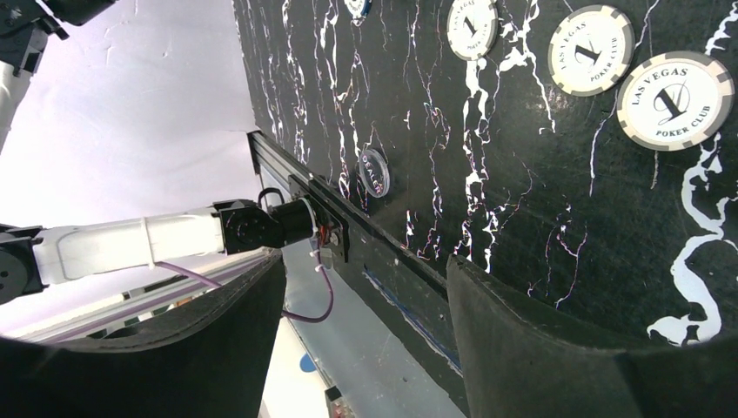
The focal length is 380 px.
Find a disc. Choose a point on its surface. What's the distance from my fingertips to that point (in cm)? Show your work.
Where the fingertips would meet: pixel (364, 261), depth: about 14.9 cm
Disc: pixel (677, 91), depth: about 15.1 cm
Forward = object depth - fingertip depth = 15.1 - 14.9 = 0.2 cm
Right of the fingertips: about 12.6 cm
Down from the fingertips: about -6.8 cm
Distance = sqrt(forward^2 + right^2 + down^2) = sqrt(0.2^2 + 12.6^2 + (-6.8)^2) = 14.3 cm
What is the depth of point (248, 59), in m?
0.66
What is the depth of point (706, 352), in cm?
3.8
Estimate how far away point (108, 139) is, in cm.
66.6
